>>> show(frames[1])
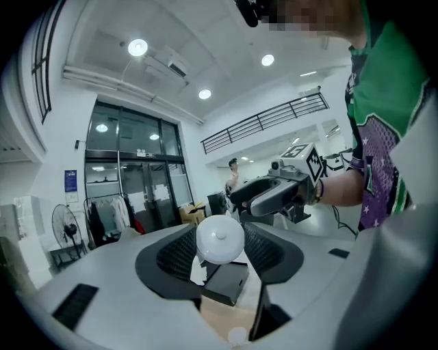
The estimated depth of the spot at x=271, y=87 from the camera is 389 centimetres.
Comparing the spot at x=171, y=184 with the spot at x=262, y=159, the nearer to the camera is the spot at x=171, y=184.
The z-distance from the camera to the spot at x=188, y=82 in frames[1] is 349 centimetres.
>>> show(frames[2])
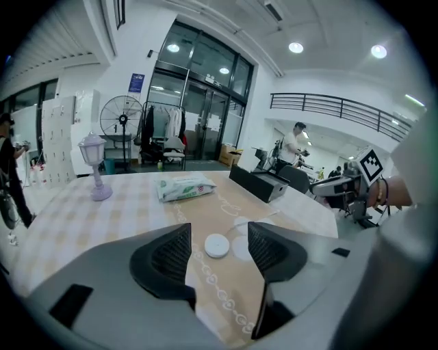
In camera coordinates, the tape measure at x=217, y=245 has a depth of 18 centimetres.
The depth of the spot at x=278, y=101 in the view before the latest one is 383 centimetres.
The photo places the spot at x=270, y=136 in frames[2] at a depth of 543 centimetres.
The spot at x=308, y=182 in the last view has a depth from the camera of 105 centimetres.
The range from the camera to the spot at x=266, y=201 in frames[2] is 41 centimetres.
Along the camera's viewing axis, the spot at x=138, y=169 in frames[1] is 278 centimetres out.
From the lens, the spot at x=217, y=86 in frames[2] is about 290 centimetres away.
